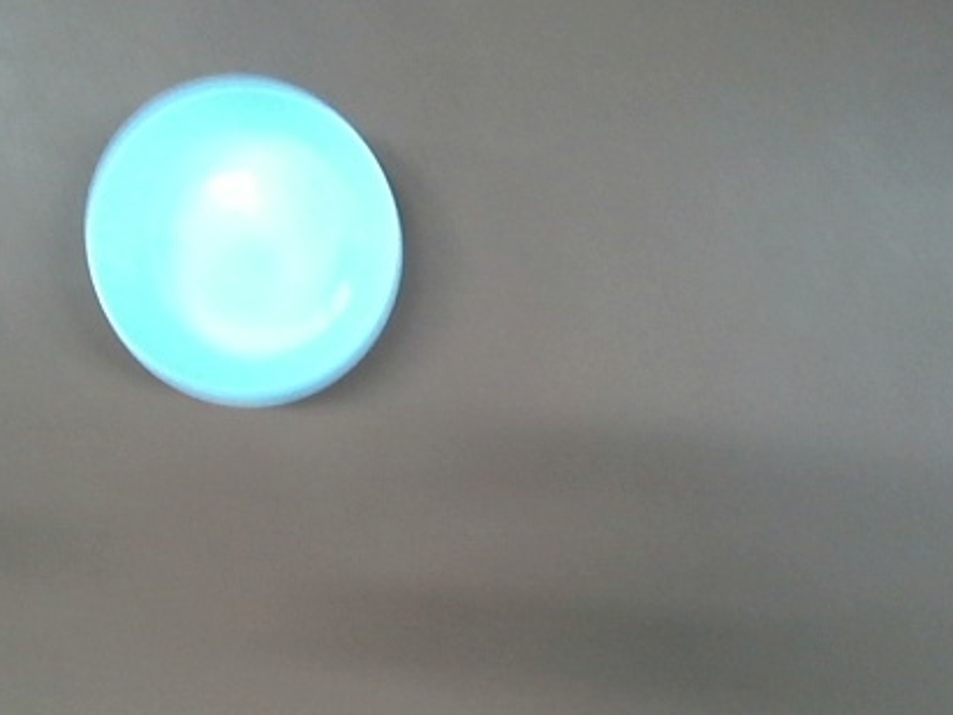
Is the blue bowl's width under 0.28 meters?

yes

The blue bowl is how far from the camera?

Depth: 0.377 meters.

